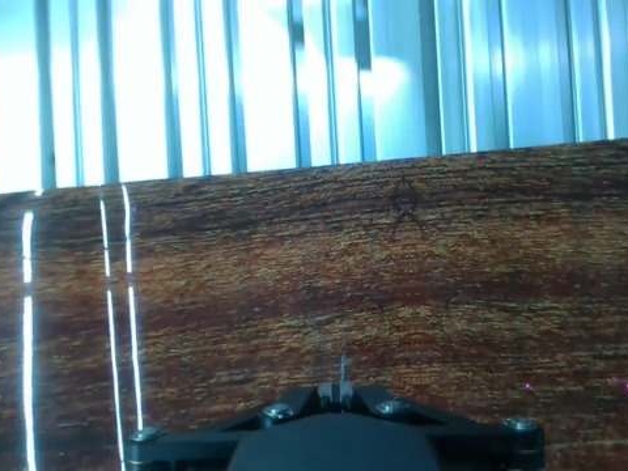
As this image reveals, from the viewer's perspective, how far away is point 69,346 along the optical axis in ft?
1.210

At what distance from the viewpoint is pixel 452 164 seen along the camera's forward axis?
0.346 m

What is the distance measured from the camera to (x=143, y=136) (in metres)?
0.368

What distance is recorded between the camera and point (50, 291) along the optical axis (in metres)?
0.370

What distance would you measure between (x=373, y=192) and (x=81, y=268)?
18.3cm

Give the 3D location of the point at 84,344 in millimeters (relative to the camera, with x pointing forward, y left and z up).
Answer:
(368, 139, -66)

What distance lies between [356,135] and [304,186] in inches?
1.73

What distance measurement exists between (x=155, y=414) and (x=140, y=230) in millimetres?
110

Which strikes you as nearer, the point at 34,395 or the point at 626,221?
the point at 626,221

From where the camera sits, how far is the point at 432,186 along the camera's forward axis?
1.139ft

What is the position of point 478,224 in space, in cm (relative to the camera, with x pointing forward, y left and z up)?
(34.3, -9.7, 0.7)

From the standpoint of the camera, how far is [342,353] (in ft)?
1.153

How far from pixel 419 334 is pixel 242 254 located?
11.6 centimetres

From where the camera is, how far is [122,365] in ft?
1.198

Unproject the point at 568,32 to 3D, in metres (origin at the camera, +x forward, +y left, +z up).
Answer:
(0.341, -0.150, 0.120)

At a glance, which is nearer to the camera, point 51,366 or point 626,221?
point 626,221

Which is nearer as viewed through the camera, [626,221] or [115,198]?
[626,221]

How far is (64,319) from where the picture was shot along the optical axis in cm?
36.9

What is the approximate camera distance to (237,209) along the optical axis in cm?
36.0

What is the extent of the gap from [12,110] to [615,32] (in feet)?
1.205

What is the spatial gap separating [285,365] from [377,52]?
0.641ft
